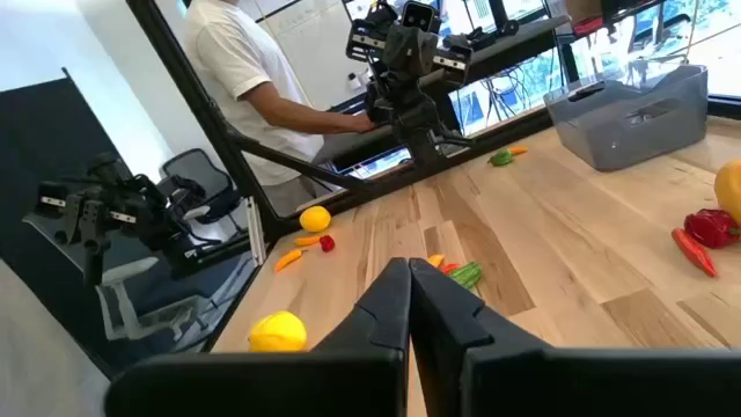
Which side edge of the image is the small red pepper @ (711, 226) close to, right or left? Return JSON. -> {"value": "right"}
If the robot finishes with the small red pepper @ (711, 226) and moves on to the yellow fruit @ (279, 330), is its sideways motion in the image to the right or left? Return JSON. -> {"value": "left"}
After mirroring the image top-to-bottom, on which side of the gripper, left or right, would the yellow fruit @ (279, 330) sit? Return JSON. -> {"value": "left"}
